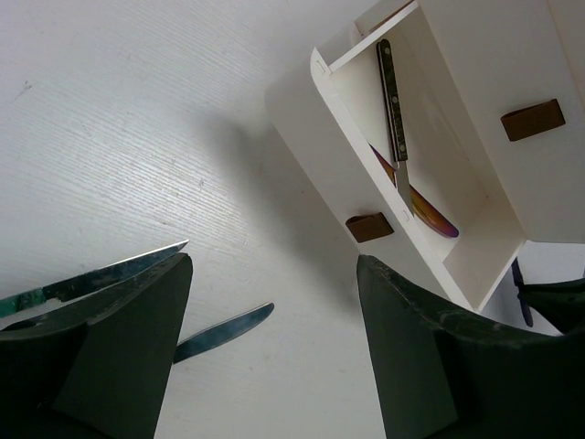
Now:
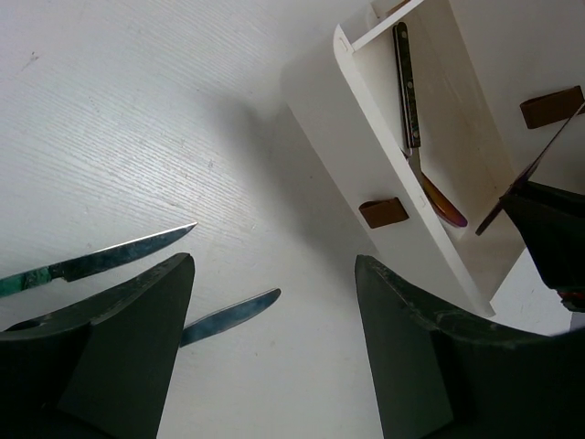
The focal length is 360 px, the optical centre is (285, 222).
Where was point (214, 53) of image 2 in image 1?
[202, 75]
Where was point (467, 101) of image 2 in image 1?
[453, 114]
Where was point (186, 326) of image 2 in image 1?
[179, 342]
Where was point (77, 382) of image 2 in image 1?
on the gripper
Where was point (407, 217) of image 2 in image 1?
[392, 231]
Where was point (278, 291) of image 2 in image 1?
[271, 305]
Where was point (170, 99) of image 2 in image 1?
[160, 121]
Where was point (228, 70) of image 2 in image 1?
[216, 91]
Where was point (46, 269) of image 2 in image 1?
[40, 290]
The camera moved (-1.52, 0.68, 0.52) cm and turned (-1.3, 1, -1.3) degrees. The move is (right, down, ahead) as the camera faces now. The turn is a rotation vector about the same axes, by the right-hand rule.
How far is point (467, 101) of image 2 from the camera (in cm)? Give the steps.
Match in image 1: (453, 114)
Lens distortion: small
Corrected for the turn = (453, 114) rotated by (1.3, -1, 1.3) degrees = (449, 110)
Disparity in x = 449 - 467 = -18 px
Pixels from centre = 449 - 285 = 164 px
Depth = (focal length * move right - pixels from centre * move ahead) / disparity = (360 * (-1.52) - 164 * 0.52) / (-18) = (-547.2 - 85.28) / (-18) = -632.48 / (-18) = 35.1 cm
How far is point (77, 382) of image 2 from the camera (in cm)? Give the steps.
Match in image 1: it moves with the camera, so can't triangulate
Estimated depth: about 7.0 cm
